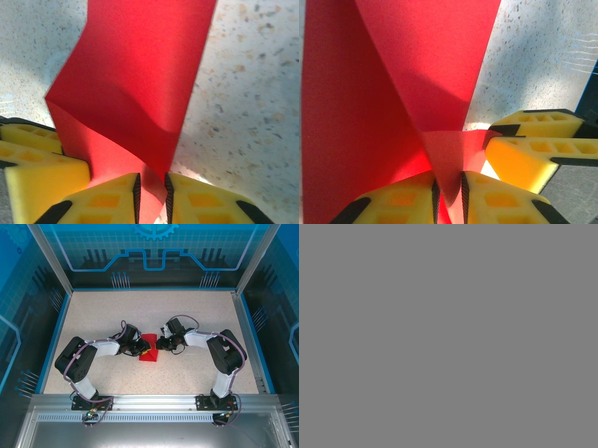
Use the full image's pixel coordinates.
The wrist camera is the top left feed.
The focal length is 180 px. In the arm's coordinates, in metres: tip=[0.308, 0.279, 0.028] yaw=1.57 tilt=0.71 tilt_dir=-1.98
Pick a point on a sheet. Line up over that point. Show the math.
Sheet: at (140, 70)
Going straight down, the gripper lands at: (170, 168)
Gap right in the image ~ -0.014 m
Gap up in the image ~ 0.056 m
Image right, in the arm's axes = (cos(yaw), sin(yaw)) = (cos(1.57), sin(1.57)) = (0.001, 1.000)
Image up, in the arm's axes = (-sin(yaw), cos(yaw)) = (-1.000, 0.001)
Move = gap right * image right + gap up * image up = -0.014 * (0.001, 1.000) + 0.056 * (-1.000, 0.001) = (-0.056, -0.014) m
Target = tip + move = (0.308, 0.279) + (-0.056, -0.014) = (0.252, 0.265) m
Distance to move = sqrt((-0.056)**2 + (-0.014)**2) = 0.058 m
Lined up to begin with (within 0.02 m)? 0.058 >= 0.02, so no
